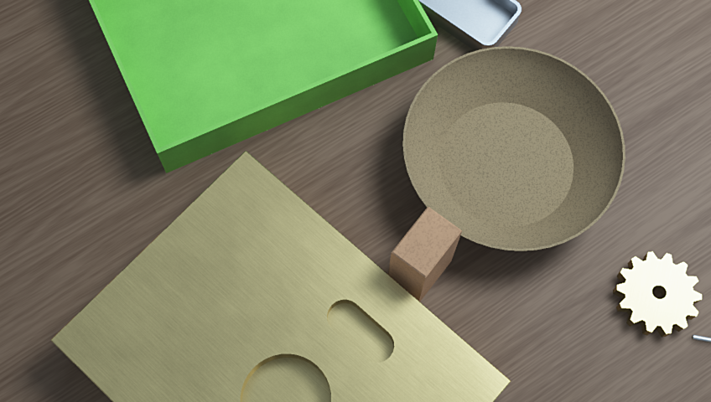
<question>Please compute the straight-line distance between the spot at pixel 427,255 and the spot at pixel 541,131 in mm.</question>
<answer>147 mm</answer>
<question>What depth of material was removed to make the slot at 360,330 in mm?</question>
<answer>9 mm</answer>
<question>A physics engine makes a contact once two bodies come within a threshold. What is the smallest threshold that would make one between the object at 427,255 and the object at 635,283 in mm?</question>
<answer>104 mm</answer>
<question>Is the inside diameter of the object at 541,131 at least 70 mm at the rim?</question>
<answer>yes</answer>
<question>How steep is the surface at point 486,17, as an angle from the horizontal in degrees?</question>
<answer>0°</answer>
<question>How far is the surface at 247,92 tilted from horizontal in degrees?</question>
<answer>0°</answer>
